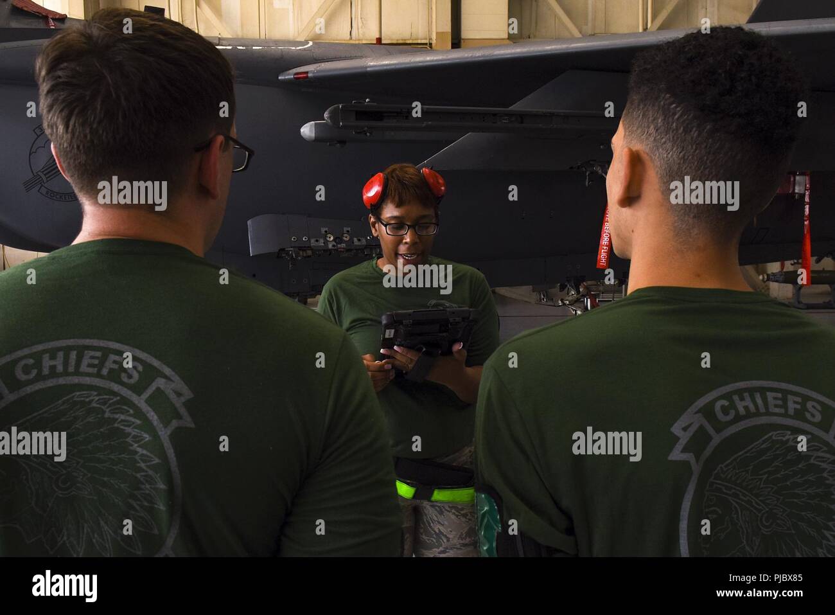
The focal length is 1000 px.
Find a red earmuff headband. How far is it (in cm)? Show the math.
Position in the image: (381, 186)
Edges: (362, 192), (446, 182)
Span in the image = √((446 − 362)² + (192 − 182)²) = 85 px
Physical span ≈ 19.7 cm
Distance = focal length × physical span ÷ span in the image = 1000 × 19.7 ÷ 85 = 231.8 cm
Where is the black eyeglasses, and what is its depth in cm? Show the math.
Position in the image: (406, 227)
Edges: (376, 220), (437, 229)
Span in the image = √((437 − 376)² + (229 − 220)²) = 62 px
Physical span ≈ 14.1 cm
Distance = focal length × physical span ÷ span in the image = 1000 × 14.1 ÷ 62 = 227.4 cm
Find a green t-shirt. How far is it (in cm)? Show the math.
Position in the image: (404, 395)
Edges: (374, 258), (453, 452)
Span in the image = √((453 − 374)² + (452 − 258)²) = 209 px
Physical span ≈ 48.4 cm
Distance = focal length × physical span ÷ span in the image = 1000 × 48.4 ÷ 209 = 231.6 cm
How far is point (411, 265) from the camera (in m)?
2.34
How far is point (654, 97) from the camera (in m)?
1.42
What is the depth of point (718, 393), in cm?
133.3
